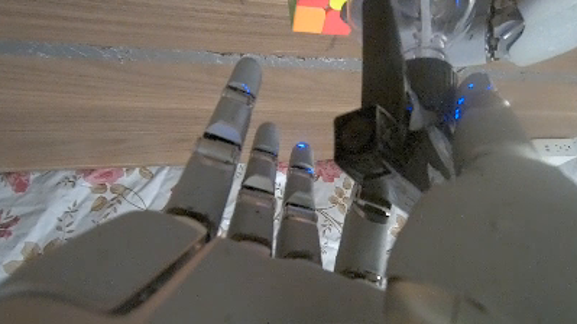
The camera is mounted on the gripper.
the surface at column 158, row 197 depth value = 0.57 m.
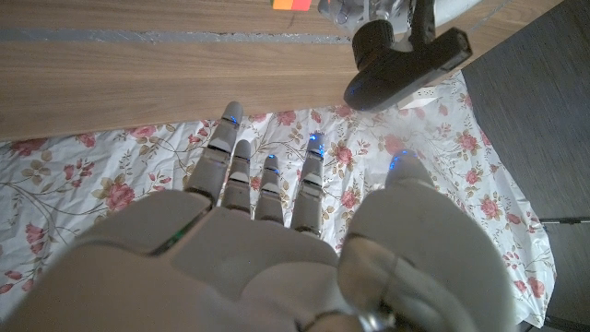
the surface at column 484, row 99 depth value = 1.59 m.
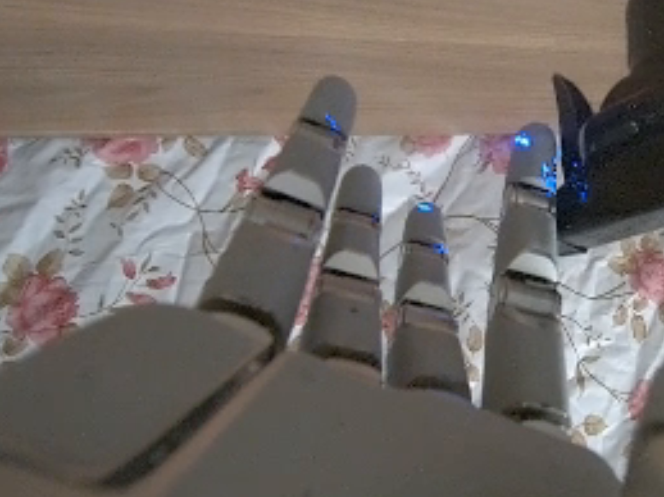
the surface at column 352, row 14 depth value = 0.43 m.
